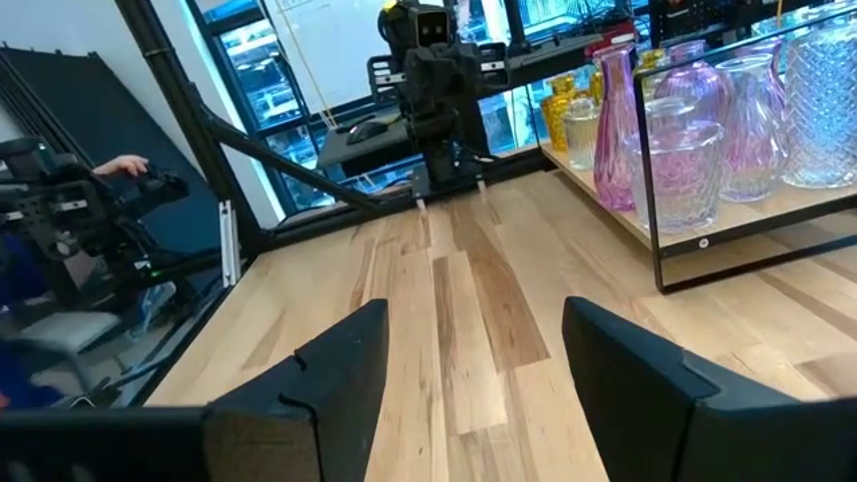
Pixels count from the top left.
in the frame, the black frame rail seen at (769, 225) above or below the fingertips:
Above
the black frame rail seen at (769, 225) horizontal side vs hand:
Right
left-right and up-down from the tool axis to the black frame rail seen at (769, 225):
24.9 cm to the right and 5.2 cm down
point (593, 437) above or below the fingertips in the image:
Below
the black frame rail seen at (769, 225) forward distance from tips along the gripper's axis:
22.5 cm
